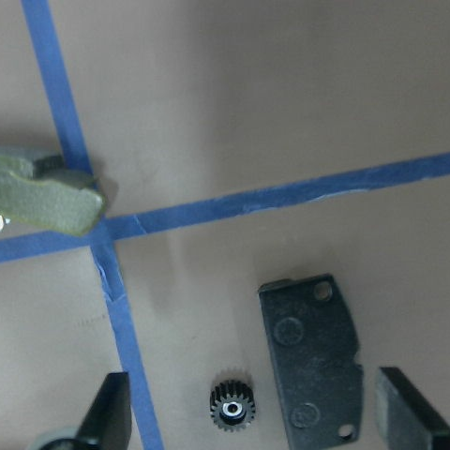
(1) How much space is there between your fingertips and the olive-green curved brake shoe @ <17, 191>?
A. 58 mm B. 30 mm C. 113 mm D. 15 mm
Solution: C.
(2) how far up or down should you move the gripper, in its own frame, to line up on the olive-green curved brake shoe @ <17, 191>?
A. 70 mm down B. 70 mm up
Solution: B.
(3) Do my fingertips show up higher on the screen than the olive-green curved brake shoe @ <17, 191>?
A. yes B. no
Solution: B.
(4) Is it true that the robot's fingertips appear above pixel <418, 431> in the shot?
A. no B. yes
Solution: B.
